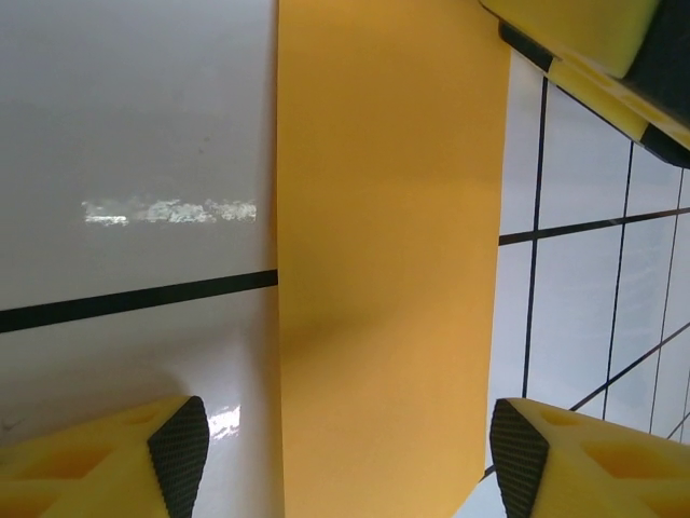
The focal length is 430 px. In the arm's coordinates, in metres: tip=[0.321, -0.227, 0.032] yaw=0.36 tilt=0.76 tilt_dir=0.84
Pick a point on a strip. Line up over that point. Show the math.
Strip: pixel (15, 318)
Where the gripper would land: (291, 383)
Gap right in the picture ≈ -0.056 m
Gap up in the picture ≈ 0.027 m
Picture right, in the arm's axes = (cos(yaw), sin(yaw)) = (cos(0.36), sin(0.36)) = (0.936, 0.352)
Picture up, in the arm's axes = (-sin(yaw), cos(yaw)) = (-0.352, 0.936)
Move = gap right × picture right + gap up × picture up = -0.056 × (0.936, 0.352) + 0.027 × (-0.352, 0.936) = (-0.062, 0.006) m
New position = tip + move = (0.321, -0.227) + (-0.062, 0.006) = (0.259, -0.221) m
Length of the move = √((-0.062)² + 0.006²) = 0.062 m
Lined up before moving (within 0.02 m)? 0.062 ≥ 0.02, so no
